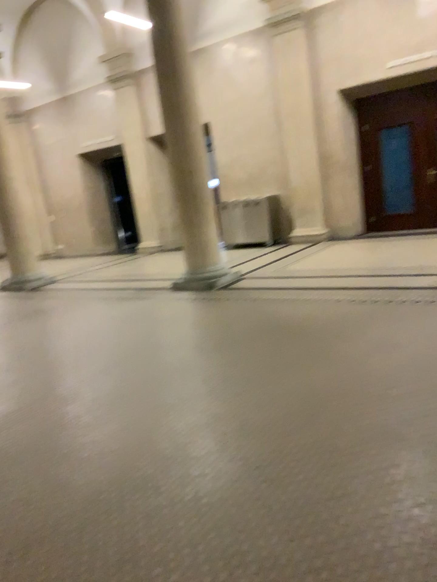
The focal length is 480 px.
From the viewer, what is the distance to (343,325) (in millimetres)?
4355

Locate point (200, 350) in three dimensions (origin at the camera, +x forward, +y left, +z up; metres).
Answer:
(4.27, 0.15, -0.58)

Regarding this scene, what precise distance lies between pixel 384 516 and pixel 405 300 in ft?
10.6

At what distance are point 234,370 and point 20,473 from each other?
1624mm

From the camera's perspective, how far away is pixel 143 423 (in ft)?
9.87

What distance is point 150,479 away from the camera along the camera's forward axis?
2387 mm

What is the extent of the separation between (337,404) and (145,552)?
1436mm

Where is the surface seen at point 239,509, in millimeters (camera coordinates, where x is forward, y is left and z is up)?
(2074, -92, -962)

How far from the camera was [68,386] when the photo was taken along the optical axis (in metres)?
3.82

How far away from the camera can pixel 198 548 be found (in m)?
1.88

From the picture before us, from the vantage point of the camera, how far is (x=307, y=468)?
90.2 inches

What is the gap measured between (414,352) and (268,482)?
1804mm

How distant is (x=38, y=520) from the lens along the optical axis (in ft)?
7.23

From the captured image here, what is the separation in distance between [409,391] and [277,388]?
82 centimetres

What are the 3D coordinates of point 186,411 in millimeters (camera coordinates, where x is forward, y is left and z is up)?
(3082, 196, -807)

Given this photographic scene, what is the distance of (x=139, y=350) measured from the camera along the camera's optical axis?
451 centimetres

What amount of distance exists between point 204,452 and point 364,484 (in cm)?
84

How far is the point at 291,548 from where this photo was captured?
5.94 ft
